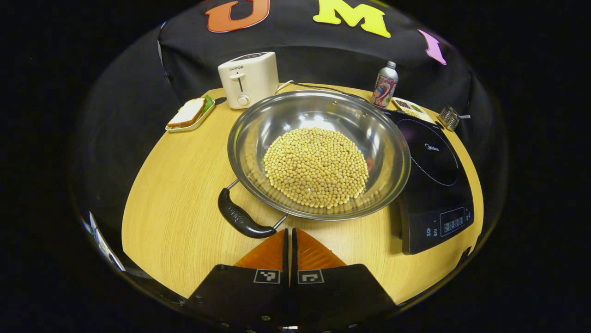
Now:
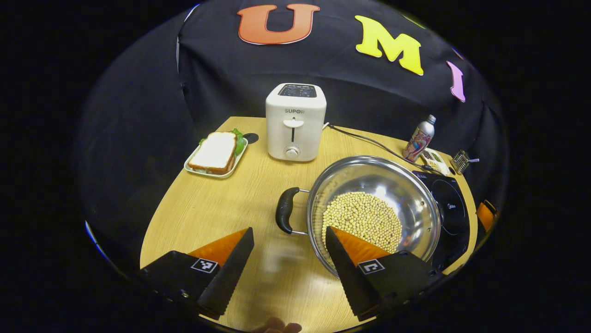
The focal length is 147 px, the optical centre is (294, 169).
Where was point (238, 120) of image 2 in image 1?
[214, 91]
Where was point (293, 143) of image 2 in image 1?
[243, 92]
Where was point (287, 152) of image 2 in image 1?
[239, 100]
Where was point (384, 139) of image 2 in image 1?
[352, 90]
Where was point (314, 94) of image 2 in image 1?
[261, 55]
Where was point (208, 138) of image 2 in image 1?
[184, 105]
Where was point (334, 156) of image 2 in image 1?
hidden
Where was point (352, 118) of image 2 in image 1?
[320, 77]
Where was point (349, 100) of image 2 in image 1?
[315, 61]
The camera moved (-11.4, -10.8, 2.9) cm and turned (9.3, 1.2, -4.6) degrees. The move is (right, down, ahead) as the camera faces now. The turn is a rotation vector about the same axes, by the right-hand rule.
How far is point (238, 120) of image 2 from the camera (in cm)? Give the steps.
In image 1: (214, 91)
Lens distortion: too large to triangulate
Estimated depth ≈ 48.9 cm
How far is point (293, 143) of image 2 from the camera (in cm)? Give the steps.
In image 1: (243, 92)
Lens distortion: too large to triangulate
Estimated depth ≈ 30.0 cm
